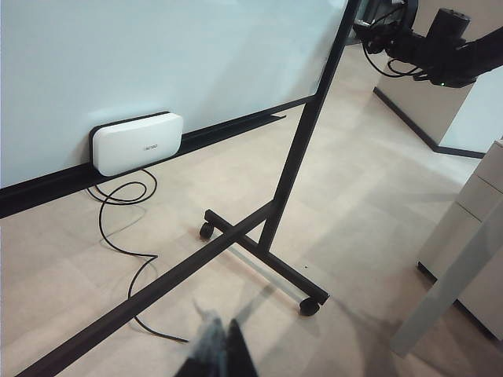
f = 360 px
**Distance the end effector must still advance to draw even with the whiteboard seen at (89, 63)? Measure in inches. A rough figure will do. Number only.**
13

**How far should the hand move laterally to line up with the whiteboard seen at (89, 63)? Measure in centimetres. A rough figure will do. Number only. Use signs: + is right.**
-17

